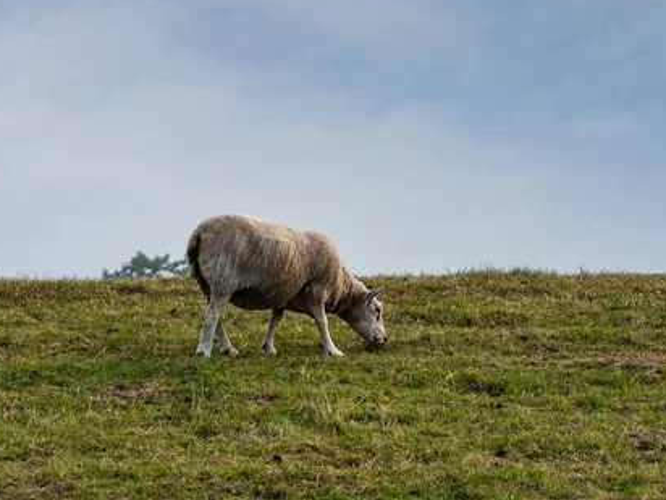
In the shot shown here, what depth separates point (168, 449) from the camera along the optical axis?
14.7 metres

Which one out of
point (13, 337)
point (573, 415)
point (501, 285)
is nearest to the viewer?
point (573, 415)

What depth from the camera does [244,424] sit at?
15.5 metres

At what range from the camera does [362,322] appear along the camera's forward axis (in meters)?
20.9

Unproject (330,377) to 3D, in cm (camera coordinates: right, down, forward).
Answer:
(-4, 185, 1785)

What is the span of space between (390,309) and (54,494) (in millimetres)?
11616

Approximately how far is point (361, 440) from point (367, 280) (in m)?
11.6

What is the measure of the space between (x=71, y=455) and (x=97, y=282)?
39.5ft

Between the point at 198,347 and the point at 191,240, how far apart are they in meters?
1.77

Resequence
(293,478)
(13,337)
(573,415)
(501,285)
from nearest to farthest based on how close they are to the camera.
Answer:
(293,478)
(573,415)
(13,337)
(501,285)

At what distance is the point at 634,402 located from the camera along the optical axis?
1688cm

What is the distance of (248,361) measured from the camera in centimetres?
1884

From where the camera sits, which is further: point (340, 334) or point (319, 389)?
point (340, 334)

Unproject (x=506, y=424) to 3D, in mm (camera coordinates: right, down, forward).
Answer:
(2195, 2207, 15615)

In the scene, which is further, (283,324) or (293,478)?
(283,324)

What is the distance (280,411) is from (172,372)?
102 inches

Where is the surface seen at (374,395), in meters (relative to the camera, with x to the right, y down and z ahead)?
(0.56, 1.99, 16.88)

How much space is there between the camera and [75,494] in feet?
42.5

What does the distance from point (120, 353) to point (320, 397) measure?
4.80 m

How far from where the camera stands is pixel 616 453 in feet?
47.5

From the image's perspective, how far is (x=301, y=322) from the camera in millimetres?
23161

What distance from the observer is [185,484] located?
1322 centimetres

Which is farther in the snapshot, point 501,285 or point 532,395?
point 501,285
